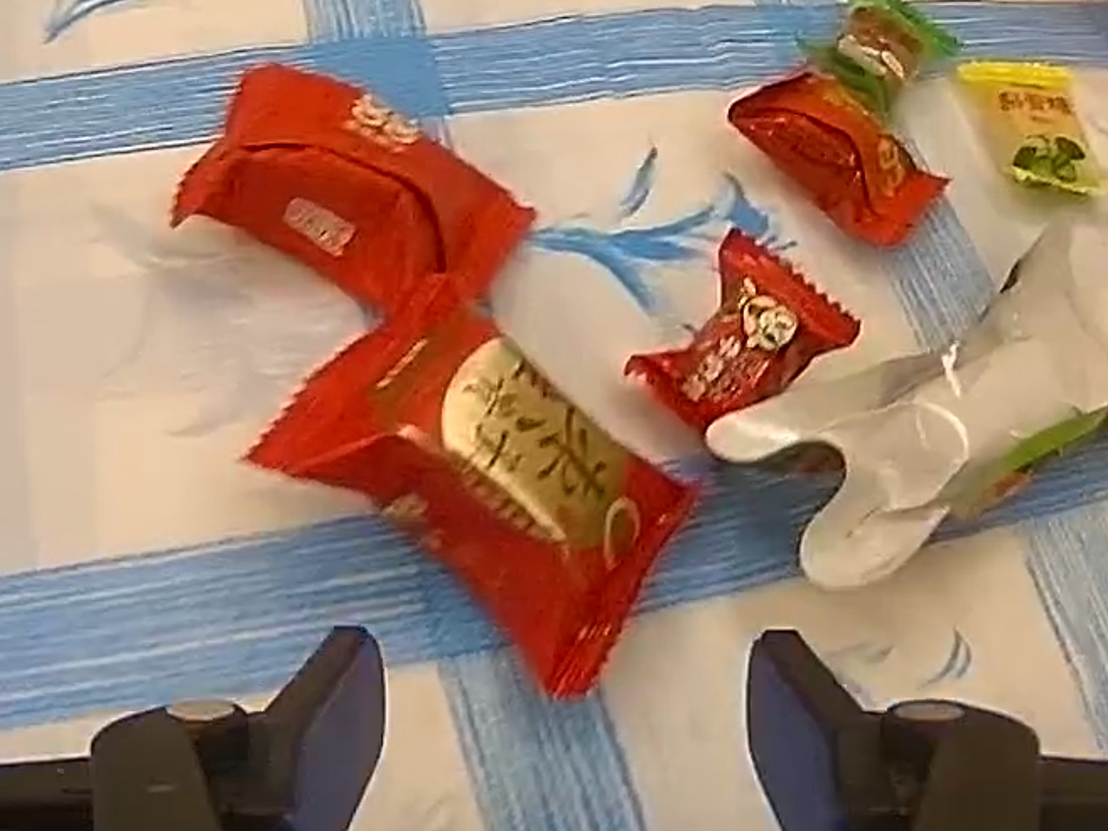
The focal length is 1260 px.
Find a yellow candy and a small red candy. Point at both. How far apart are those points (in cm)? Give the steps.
Yellow candy: at (1044, 127), depth ≈ 28.8 cm
Small red candy: at (741, 346), depth ≈ 22.8 cm
Offset across the image ≈ 10.0 cm
Depth offset = 28.8 − 22.8 = 6.0 cm
Straight-line distance = √(offset across the image² + depth offset²) = √(10.0² + 6.0²) = 11.7 cm
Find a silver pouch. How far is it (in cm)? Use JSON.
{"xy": [926, 430], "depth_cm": 21.8}
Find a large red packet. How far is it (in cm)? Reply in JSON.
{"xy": [479, 498], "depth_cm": 19.4}
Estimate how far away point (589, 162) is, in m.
0.272
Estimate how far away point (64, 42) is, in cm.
27.0
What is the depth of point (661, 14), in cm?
30.3
